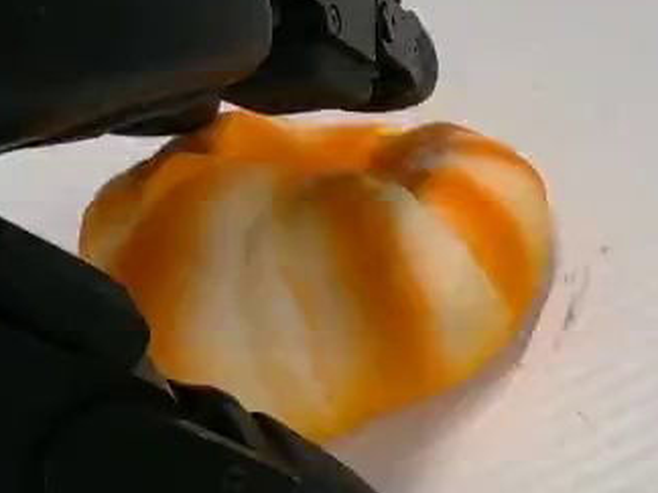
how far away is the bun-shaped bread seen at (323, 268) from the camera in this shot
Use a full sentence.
The bun-shaped bread seen at (323, 268) is at a depth of 0.156 meters.
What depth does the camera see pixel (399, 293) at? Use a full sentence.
In camera coordinates, pixel (399, 293) has a depth of 0.157 meters.
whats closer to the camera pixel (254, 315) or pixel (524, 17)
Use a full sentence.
For pixel (254, 315) versus pixel (524, 17), closer to the camera is pixel (254, 315).
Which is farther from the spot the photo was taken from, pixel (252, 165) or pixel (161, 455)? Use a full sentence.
Of pixel (252, 165) and pixel (161, 455), the more distant from the viewpoint is pixel (252, 165).
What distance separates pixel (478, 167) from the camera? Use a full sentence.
Along the camera's viewing axis, pixel (478, 167) is 0.181 meters out.
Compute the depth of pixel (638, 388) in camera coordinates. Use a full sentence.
Relative to the camera, pixel (638, 388) sits at a depth of 0.173 meters.
